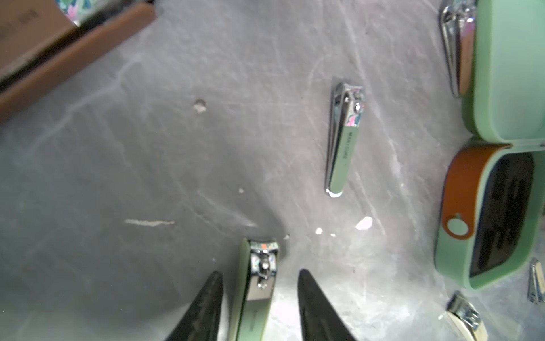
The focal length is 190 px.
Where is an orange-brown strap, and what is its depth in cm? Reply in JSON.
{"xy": [463, 189], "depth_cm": 13.7}
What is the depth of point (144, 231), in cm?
8.1
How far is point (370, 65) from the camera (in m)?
0.11
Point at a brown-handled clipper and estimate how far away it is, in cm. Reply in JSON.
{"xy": [457, 50], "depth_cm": 12.6}
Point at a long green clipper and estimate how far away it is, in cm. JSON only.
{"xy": [343, 139], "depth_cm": 10.4}
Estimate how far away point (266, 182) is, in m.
0.10
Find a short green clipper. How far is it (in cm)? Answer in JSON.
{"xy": [257, 292], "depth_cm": 9.3}
